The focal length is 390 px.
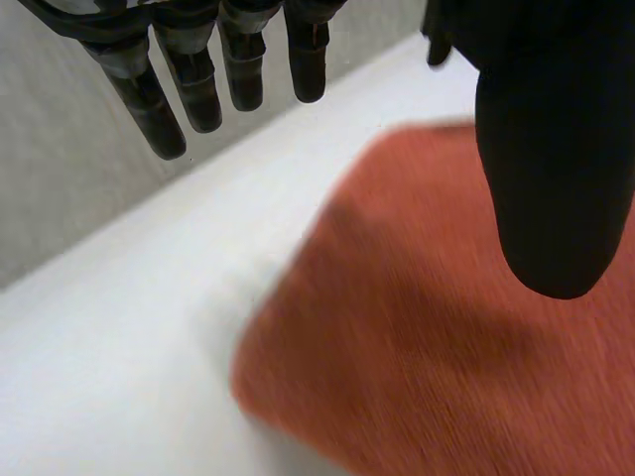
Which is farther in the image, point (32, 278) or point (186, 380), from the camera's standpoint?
point (32, 278)

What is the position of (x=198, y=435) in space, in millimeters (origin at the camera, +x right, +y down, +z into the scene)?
(-62, 101, 201)

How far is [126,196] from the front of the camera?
608mm

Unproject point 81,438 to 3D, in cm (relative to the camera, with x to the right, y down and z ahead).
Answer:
(-14.2, 11.9, 23.2)

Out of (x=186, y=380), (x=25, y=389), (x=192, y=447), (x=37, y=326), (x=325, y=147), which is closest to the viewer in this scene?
(x=192, y=447)

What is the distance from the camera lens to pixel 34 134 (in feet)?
1.718

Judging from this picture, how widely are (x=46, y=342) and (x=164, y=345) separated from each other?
158mm

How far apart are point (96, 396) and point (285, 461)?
0.524 ft

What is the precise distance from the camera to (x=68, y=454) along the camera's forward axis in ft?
0.740

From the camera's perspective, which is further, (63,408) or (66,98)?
(66,98)

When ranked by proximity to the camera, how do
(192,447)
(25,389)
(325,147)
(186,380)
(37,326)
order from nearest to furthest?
1. (192,447)
2. (186,380)
3. (25,389)
4. (37,326)
5. (325,147)

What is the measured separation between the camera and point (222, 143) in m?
0.672

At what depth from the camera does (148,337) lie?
0.957ft

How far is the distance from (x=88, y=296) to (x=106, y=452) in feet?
0.735

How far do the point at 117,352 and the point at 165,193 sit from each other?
0.362m

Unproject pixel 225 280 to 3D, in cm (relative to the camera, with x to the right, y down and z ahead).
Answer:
(-7.5, 3.1, 31.5)

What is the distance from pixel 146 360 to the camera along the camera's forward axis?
27.0 cm

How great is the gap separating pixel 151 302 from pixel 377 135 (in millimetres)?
291

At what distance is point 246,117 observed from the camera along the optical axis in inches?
26.92

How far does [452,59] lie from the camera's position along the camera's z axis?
55.8cm

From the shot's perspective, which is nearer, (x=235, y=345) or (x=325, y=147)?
(x=235, y=345)

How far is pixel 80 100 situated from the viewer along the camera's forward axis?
543 mm
